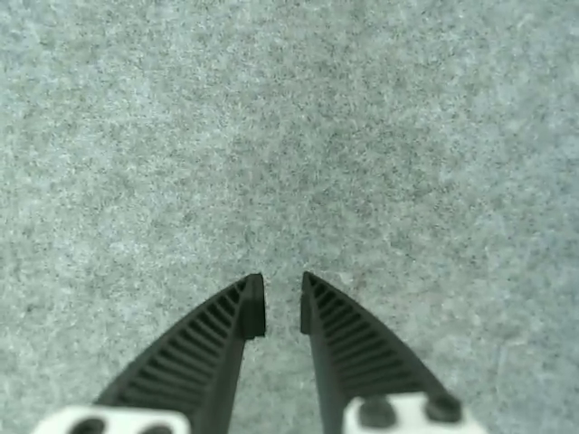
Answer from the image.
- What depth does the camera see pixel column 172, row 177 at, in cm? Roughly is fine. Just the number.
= 19
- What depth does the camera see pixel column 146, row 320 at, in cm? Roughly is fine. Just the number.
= 19
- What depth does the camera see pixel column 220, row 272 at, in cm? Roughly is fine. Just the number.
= 19
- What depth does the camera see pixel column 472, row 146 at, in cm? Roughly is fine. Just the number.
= 21
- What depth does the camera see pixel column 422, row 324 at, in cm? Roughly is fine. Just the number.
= 20
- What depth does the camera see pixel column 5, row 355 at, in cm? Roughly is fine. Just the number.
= 18
